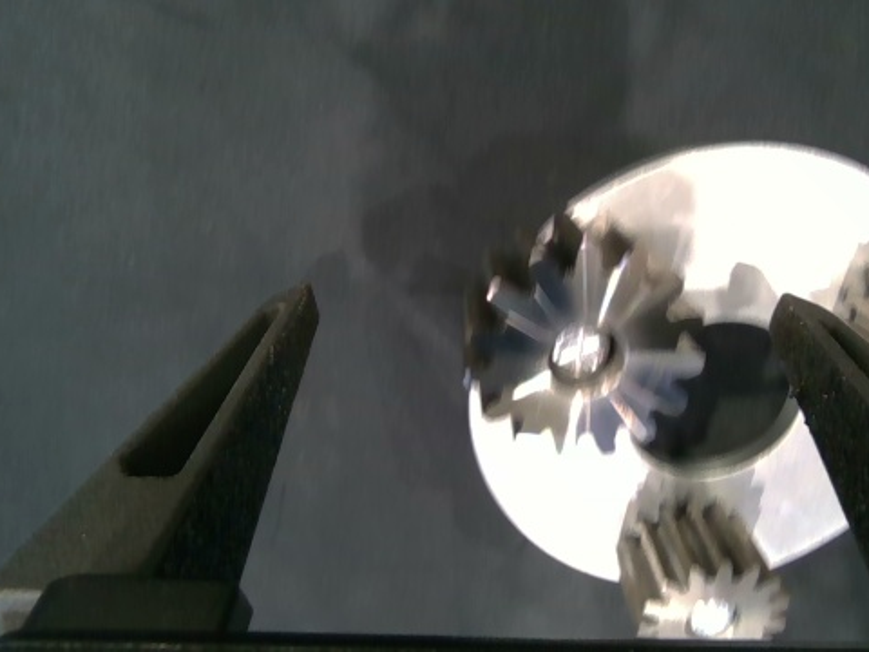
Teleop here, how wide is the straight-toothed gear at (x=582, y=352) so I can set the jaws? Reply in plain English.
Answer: I'd say 4.4 cm.
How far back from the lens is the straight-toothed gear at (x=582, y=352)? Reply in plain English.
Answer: Looks like 12.2 cm.
